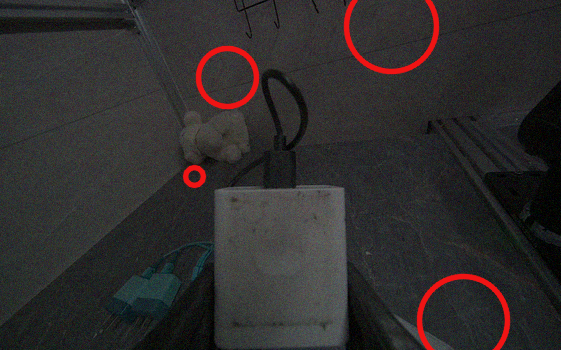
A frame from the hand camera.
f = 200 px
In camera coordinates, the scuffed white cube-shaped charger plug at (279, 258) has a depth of three inches.
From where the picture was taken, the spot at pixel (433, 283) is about eight inches away.
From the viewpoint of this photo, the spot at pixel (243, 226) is three inches away.
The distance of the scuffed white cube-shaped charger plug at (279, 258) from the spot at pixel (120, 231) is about twenty-one inches.
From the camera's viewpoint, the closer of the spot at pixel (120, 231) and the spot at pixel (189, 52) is the spot at pixel (120, 231).
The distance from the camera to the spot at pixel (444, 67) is seventeen inches.
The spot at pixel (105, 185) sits nineteen inches from the camera.
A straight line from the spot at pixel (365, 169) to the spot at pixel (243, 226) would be fifteen inches long.
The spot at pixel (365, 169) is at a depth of sixteen inches.
